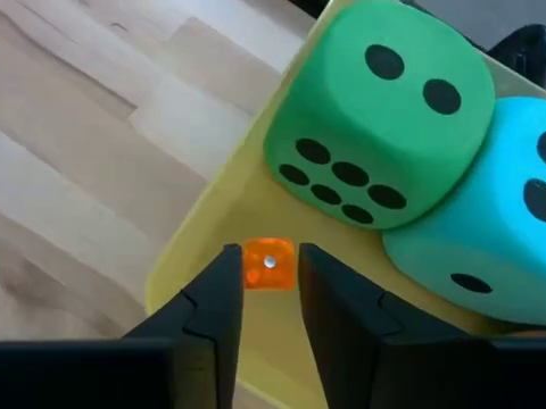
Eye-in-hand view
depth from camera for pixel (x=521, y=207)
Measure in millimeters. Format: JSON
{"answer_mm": 149}
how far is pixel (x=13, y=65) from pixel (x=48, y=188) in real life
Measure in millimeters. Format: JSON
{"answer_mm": 78}
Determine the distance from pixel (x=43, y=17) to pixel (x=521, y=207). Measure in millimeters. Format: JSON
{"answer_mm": 267}
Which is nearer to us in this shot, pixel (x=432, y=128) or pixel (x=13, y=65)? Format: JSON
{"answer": "pixel (x=432, y=128)"}
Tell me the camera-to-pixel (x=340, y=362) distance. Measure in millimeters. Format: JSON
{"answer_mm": 76}
